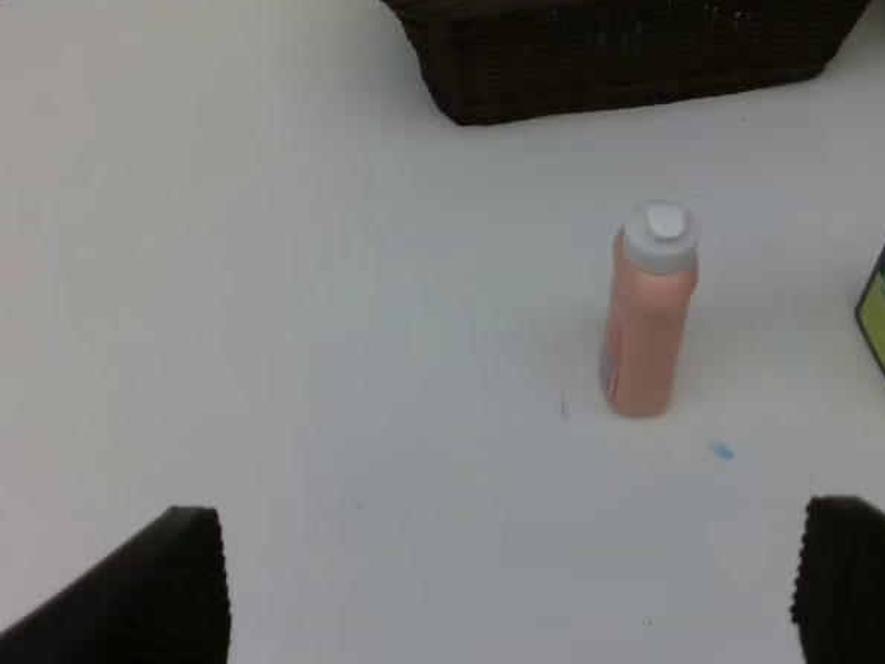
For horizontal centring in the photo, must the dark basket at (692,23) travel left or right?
left
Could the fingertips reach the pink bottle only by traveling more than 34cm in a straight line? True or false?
false
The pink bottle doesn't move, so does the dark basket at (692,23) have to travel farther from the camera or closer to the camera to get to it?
closer
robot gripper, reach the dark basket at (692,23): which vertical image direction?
up
